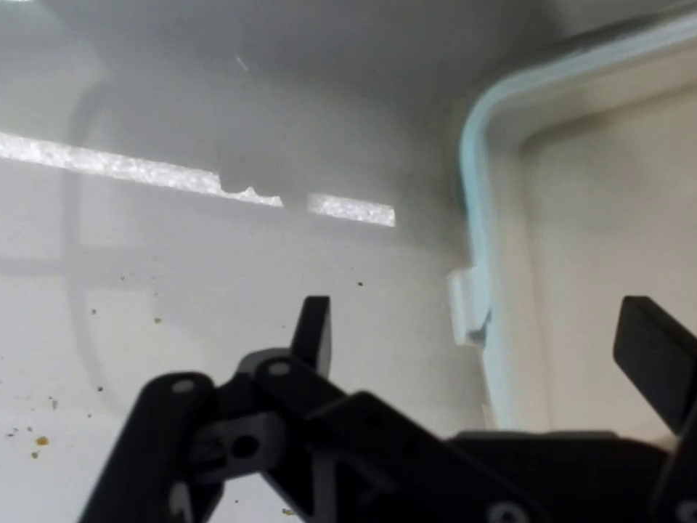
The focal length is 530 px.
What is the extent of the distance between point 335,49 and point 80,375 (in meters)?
0.156

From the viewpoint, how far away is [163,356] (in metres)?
0.213

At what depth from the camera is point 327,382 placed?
0.110 m

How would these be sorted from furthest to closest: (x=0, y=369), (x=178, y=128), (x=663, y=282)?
(x=663, y=282) > (x=0, y=369) > (x=178, y=128)

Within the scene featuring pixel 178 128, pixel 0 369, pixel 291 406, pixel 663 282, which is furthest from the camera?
pixel 663 282

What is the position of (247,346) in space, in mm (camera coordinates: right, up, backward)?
(-40, -34, -216)

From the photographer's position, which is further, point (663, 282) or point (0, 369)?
point (663, 282)

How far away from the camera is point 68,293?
19.6 cm

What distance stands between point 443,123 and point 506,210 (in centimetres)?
4.4

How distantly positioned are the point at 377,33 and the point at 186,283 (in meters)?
0.111

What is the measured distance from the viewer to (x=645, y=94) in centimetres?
19.0

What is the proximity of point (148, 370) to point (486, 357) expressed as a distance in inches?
5.61

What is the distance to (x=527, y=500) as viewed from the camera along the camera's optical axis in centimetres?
7.1

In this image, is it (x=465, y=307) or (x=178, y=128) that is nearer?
(x=178, y=128)

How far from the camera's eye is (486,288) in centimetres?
21.9

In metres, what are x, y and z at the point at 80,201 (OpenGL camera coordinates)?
(-0.089, 0.020, -0.182)

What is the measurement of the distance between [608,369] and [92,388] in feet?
0.748

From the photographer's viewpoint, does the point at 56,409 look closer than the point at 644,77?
No

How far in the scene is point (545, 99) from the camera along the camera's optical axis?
18.5cm

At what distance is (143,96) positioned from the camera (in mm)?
169

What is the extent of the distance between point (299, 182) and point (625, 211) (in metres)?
0.131

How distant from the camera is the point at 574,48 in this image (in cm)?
17.9

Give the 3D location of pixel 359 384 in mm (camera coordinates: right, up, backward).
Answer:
(5, -54, -233)
